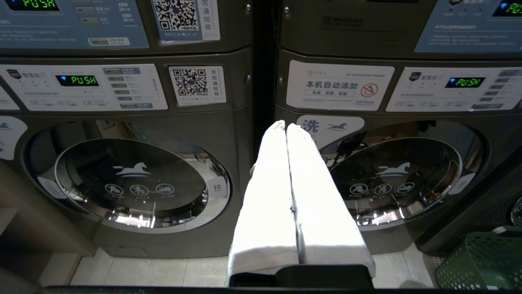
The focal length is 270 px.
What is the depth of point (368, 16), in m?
0.418
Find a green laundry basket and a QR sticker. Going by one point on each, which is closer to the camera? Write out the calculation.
Green laundry basket: at (468, 275), depth ≈ 97.1 cm
QR sticker: at (176, 14), depth ≈ 41.8 cm
Comparison: 41.8 < 97.1
Closer: QR sticker
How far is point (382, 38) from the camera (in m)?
0.445
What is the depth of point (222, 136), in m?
0.636
